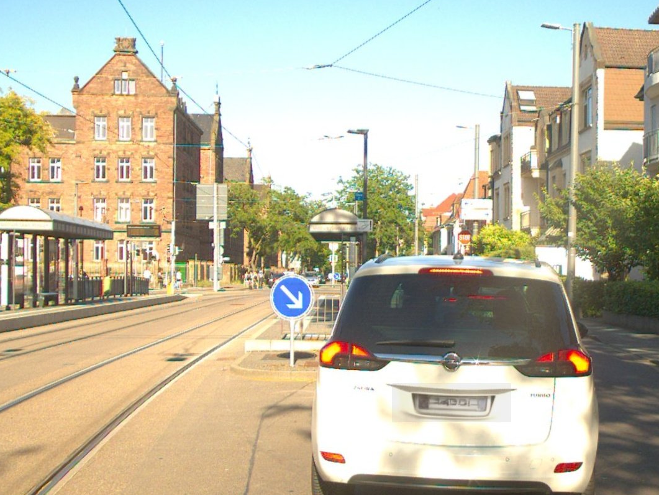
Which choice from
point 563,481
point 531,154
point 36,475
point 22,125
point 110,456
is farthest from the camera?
point 531,154

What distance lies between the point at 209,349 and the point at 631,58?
1412 inches

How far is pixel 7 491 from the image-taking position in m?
7.26

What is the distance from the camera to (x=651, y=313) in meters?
25.9

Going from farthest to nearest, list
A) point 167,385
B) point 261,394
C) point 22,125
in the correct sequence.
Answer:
point 22,125 > point 167,385 > point 261,394

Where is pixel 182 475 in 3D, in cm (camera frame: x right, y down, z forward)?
(-110, 163, 763)

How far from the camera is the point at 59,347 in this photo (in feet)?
69.1

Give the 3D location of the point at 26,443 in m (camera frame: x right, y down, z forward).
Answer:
(-2.75, 1.70, 9.35)

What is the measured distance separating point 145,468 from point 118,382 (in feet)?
21.1

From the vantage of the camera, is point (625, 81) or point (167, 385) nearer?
point (167, 385)

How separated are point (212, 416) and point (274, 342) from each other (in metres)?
6.92

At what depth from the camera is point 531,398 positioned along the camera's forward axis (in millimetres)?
5720

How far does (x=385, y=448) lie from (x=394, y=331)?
0.64 m

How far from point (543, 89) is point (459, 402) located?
65.6m

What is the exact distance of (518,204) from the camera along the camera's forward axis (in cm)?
6637

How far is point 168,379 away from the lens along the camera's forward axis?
585 inches

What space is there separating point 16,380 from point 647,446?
29.8 feet

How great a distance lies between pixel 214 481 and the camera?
7493 millimetres

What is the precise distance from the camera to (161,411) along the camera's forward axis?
11.2m

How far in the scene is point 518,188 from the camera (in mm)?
66350

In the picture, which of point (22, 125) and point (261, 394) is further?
point (22, 125)

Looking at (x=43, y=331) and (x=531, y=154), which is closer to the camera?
(x=43, y=331)

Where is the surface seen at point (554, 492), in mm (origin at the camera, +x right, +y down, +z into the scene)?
(1444, 1493, 6303)
